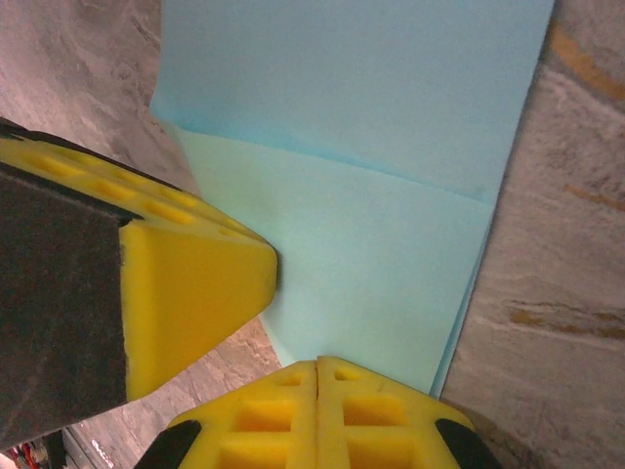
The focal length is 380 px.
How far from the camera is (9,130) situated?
0.085 metres

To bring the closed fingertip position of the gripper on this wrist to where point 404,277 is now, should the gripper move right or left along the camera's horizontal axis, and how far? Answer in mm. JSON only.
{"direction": "right", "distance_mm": 17}

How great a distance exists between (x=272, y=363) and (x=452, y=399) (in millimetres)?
51

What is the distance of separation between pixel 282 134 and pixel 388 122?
0.028m

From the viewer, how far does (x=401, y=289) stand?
0.251 ft

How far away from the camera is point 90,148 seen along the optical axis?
154 millimetres

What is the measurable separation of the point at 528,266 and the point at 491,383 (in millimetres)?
24

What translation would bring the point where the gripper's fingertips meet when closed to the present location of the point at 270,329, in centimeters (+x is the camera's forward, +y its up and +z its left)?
(1.2, 0.9, 1.3)

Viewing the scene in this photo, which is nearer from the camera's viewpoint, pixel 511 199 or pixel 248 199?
pixel 511 199

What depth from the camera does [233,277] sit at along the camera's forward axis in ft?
0.273

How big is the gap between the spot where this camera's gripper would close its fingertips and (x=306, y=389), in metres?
0.019

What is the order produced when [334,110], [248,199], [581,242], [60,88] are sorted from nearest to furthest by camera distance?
[581,242]
[334,110]
[248,199]
[60,88]

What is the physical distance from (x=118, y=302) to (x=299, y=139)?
0.049 m

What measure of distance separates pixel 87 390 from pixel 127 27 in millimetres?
108

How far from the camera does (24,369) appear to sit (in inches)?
2.56

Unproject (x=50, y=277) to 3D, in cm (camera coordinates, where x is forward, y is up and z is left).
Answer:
(6.3, -0.7, 4.4)

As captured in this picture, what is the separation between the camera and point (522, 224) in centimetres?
6.0

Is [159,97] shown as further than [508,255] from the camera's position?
Yes

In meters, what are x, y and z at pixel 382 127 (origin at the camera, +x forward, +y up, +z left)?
(0.072, 0.020, -0.013)

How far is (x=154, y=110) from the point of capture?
4.67 inches

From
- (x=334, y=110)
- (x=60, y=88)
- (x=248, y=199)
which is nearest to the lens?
(x=334, y=110)

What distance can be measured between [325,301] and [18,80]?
205mm

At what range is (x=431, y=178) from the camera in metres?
0.068

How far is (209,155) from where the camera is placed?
0.106 metres

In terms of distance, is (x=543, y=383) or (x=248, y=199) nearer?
(x=543, y=383)

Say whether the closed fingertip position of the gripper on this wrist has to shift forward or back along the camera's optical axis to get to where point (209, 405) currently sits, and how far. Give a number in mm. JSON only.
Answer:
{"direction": "back", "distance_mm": 24}

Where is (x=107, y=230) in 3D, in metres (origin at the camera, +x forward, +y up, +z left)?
(0.064, 0.001, 0.035)
